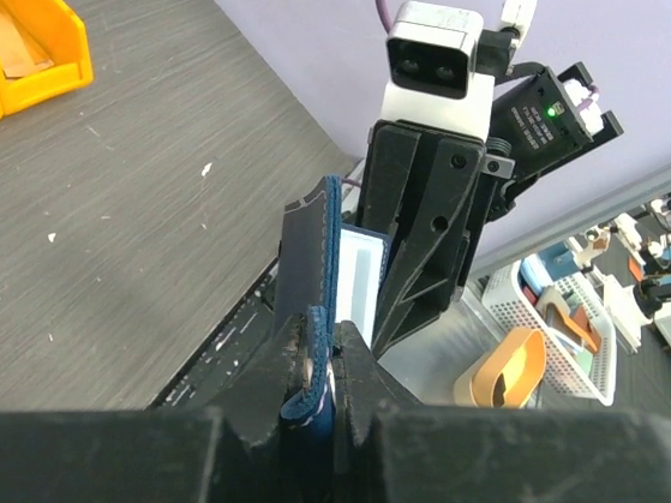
Prompt: How far is the point at (75, 419) from me, looking through this camera?
Response: 3.4cm

Prompt: How far is the point at (121, 330) from me, looking through this camera?
Response: 53.3cm

Prompt: How far is the point at (81, 130) from me, looking through this camera?
Response: 59.7cm

Prompt: How far is the point at (217, 5) from me, looking through this camera?
Response: 87.8cm

Prompt: How far is the point at (348, 382) from me, looking through this camera?
Response: 9.2cm

